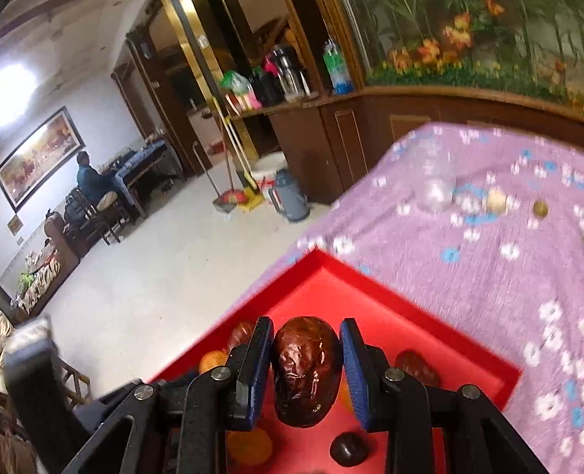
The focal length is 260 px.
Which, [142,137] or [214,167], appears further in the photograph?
[142,137]

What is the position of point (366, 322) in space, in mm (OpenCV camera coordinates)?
(68, 79, 224)

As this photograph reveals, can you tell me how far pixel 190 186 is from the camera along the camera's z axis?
3.278m

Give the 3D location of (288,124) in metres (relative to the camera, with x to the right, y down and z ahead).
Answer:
(-0.026, -0.690, 1.484)

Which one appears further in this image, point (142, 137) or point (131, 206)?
point (142, 137)

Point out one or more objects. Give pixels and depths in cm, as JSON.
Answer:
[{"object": "big dark date", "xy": [306, 377], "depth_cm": 9.1}, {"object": "tray", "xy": [392, 299], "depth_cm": 21.0}, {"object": "dark round fruit", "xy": [349, 449], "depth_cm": 12.8}]

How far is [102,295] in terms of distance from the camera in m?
2.023

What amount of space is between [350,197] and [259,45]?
1.940 metres

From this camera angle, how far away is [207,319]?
1.363 metres

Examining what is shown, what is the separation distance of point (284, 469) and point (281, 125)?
5.383ft

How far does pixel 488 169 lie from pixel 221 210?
219.8cm

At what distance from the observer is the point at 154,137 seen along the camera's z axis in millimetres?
3615

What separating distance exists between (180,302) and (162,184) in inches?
107.49

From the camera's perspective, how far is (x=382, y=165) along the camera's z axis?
44.1 centimetres

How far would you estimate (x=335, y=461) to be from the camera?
13.6 cm

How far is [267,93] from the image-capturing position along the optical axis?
143.8 centimetres

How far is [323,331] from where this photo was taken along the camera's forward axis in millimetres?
106

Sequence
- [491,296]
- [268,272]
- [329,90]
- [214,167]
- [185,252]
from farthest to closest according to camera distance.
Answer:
[214,167], [185,252], [329,90], [268,272], [491,296]
